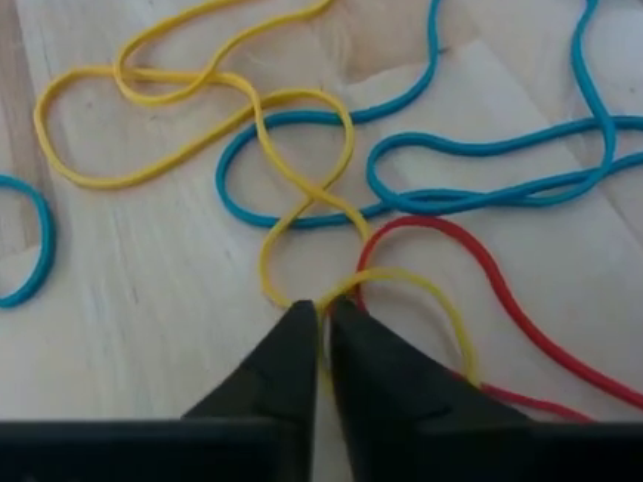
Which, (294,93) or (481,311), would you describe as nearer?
(481,311)

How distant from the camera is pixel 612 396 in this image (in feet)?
0.326

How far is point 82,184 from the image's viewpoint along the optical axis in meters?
0.117

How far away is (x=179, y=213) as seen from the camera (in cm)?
11.5

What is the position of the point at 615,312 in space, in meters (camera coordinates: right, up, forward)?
(0.061, -0.015, 0.105)

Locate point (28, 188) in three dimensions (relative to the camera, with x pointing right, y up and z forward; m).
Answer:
(-0.075, 0.013, 0.116)

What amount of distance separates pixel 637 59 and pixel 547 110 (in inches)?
1.11

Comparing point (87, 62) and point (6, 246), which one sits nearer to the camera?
point (6, 246)

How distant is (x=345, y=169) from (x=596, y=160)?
0.192 ft

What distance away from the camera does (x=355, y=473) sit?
3.32 inches

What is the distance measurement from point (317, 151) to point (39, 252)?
2.87 inches

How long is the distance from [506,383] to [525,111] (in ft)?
0.220

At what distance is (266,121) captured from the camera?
0.124 m

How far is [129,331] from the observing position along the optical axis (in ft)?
0.343

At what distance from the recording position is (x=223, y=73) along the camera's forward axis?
0.129 m

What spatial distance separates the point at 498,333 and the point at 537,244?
0.023 metres

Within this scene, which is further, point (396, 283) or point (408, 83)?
point (408, 83)

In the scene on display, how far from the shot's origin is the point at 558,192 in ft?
0.379

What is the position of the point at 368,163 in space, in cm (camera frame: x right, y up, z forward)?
(1.1, 1.9, 11.8)

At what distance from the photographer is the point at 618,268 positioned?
0.356 feet
